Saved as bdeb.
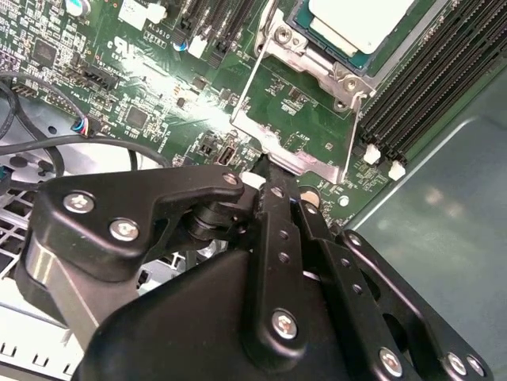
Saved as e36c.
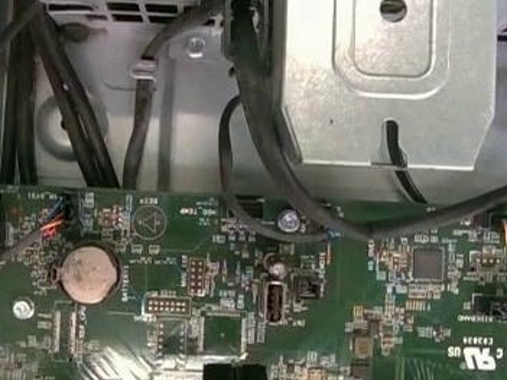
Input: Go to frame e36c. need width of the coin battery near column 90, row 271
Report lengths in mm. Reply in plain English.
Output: In reality, the coin battery near column 90, row 271 is 21 mm wide.
